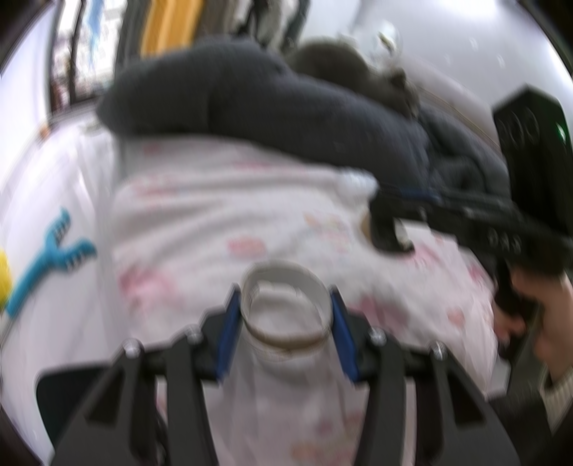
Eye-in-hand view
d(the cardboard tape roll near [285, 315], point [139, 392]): 4 inches
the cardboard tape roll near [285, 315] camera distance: 5 inches
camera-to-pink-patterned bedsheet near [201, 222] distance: 6 inches
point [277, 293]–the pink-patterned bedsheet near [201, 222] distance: 3 inches
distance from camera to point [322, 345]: 5 inches
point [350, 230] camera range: 8 inches
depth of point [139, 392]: 2 inches
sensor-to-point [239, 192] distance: 8 inches
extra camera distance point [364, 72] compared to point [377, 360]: 10 inches
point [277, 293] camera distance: 5 inches
